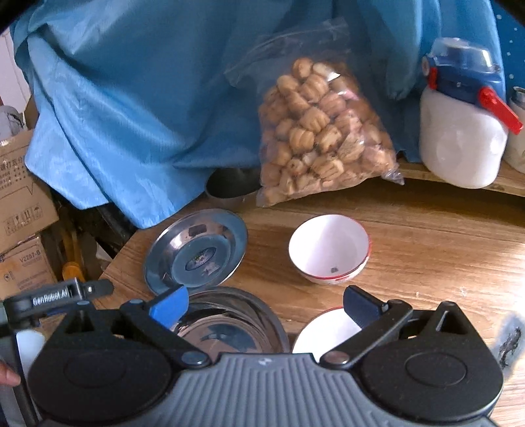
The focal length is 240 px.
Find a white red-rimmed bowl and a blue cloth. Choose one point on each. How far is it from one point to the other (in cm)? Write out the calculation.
White red-rimmed bowl: pixel (328, 248), depth ≈ 26.7 cm
Blue cloth: pixel (141, 111), depth ≈ 34.5 cm
Offset across the image ≈ 36.2 cm
Depth offset = 34.5 − 26.7 = 7.8 cm
Total distance = √(offset across the image² + depth offset²) = √(36.2² + 7.8²) = 37.0 cm
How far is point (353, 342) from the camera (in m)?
0.06
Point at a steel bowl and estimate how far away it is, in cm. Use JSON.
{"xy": [232, 189], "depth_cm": 38.2}
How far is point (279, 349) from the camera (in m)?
0.19
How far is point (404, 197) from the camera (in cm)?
30.7
